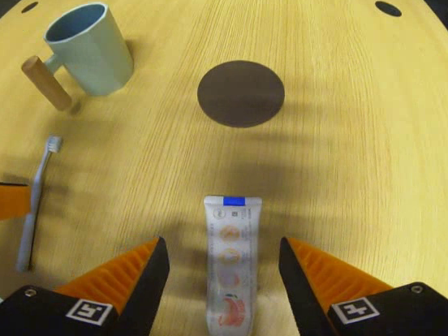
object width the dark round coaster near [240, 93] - 8 centimetres
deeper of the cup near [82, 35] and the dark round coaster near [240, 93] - the dark round coaster
